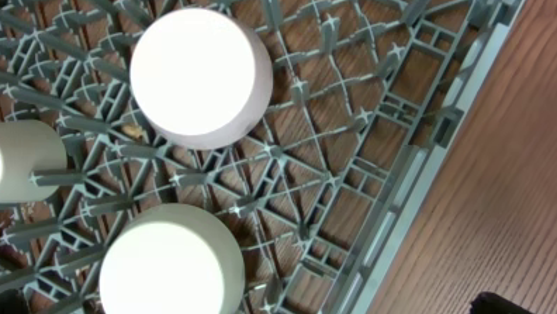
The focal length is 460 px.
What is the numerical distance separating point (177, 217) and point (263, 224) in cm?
9.3

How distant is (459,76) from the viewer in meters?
0.358

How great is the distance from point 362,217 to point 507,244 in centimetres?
13.0

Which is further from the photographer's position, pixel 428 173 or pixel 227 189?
pixel 227 189

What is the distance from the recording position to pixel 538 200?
16.48 inches

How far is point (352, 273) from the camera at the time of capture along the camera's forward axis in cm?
38.0

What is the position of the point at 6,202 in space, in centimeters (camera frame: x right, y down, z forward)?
(-22.3, 3.7, 35.8)

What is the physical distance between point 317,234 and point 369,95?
135 mm

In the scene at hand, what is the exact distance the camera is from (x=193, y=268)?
33.9cm

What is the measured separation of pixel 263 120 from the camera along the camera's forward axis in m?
0.420

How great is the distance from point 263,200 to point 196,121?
0.357ft

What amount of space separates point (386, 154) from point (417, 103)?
0.054 m

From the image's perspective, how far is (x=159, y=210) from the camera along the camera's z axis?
37.1 cm

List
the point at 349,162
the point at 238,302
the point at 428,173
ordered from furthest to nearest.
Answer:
the point at 349,162
the point at 238,302
the point at 428,173

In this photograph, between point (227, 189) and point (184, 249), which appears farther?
point (227, 189)

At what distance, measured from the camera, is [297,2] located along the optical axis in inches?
16.87

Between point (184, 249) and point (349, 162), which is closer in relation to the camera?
point (184, 249)

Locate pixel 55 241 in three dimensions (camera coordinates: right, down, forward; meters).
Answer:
(-0.217, 0.082, 0.429)

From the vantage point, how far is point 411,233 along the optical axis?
0.427m

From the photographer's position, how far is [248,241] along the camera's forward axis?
41.9 centimetres

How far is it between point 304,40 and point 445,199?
0.194 meters

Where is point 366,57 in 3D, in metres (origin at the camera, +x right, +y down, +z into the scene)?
(0.080, -0.092, 0.423)

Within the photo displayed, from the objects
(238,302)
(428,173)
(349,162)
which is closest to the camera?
(428,173)
